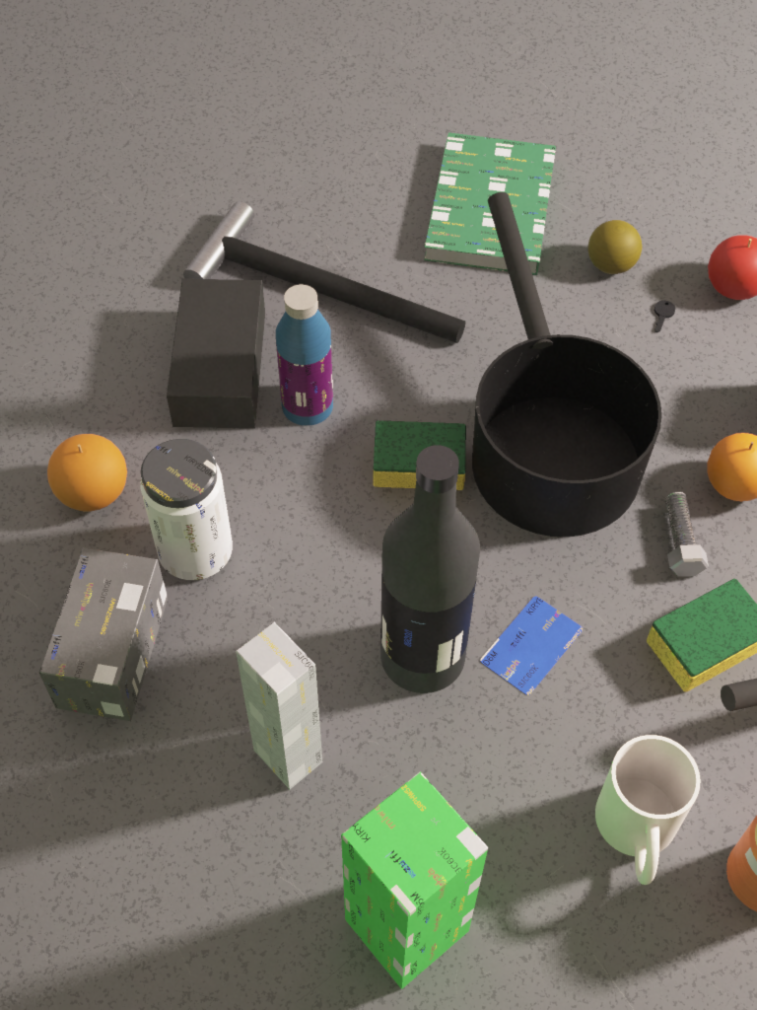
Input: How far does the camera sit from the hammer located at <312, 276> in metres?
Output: 1.41 meters
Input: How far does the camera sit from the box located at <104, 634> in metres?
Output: 1.13 meters
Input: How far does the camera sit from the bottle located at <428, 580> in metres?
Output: 1.02 meters
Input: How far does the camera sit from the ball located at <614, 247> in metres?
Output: 1.40 meters
